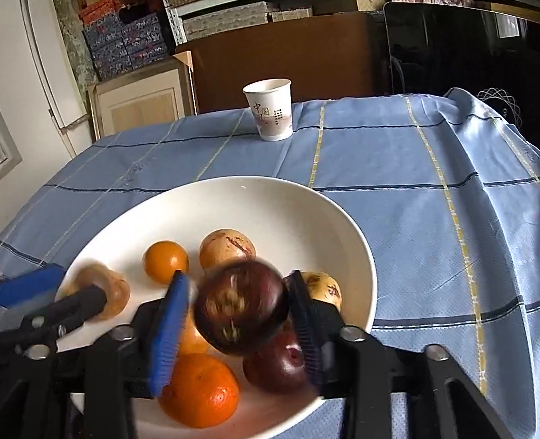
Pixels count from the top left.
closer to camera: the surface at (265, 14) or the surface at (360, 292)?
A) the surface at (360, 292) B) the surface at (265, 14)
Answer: A) the surface at (360, 292)
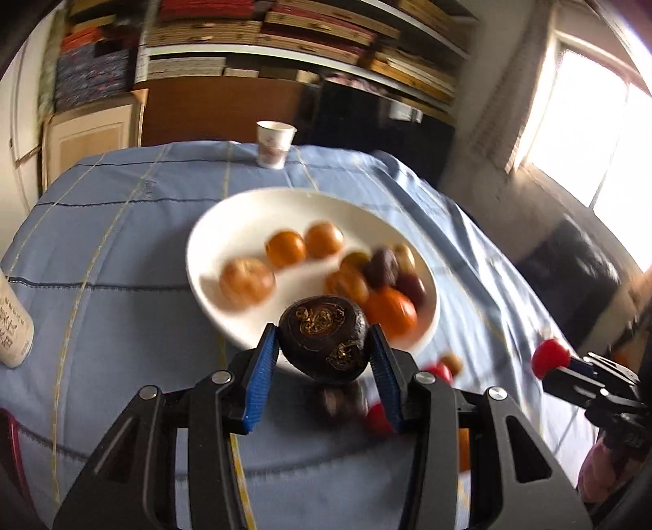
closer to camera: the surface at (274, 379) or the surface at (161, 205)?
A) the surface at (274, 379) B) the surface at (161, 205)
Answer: A) the surface at (274, 379)
